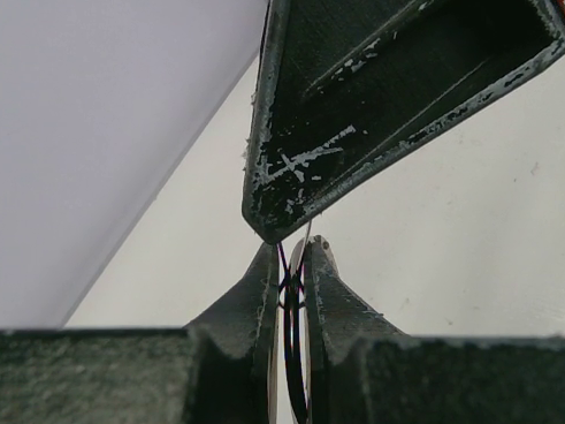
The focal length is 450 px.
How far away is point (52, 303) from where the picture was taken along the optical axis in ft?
2.340

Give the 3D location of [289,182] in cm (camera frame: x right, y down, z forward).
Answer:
(0.2, -0.7, 11.1)

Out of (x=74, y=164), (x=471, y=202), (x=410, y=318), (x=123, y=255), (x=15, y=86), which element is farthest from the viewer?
(x=123, y=255)

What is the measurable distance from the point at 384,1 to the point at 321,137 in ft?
0.109

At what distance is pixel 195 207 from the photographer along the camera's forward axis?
0.708m

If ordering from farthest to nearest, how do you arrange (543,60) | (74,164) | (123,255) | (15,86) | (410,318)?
(123,255) → (74,164) → (15,86) → (410,318) → (543,60)

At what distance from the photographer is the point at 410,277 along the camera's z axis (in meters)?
0.494

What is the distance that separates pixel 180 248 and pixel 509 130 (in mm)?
475

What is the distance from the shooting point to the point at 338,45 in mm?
100

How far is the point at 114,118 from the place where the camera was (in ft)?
2.325

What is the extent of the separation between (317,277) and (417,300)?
1.311 ft

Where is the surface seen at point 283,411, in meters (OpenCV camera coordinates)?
(0.000, 0.032, 0.073)

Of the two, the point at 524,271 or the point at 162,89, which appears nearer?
the point at 524,271

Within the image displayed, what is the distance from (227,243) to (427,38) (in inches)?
22.01

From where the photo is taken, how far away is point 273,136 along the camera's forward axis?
107 mm

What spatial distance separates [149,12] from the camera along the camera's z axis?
27.74 inches

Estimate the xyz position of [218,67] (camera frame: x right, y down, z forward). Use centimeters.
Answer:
(-11.9, -26.7, 82.9)

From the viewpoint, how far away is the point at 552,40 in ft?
0.293

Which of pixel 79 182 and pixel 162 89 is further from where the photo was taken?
pixel 162 89

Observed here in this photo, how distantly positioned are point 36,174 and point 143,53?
0.247 metres

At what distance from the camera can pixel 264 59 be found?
0.101 meters

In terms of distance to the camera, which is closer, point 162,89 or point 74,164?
point 74,164
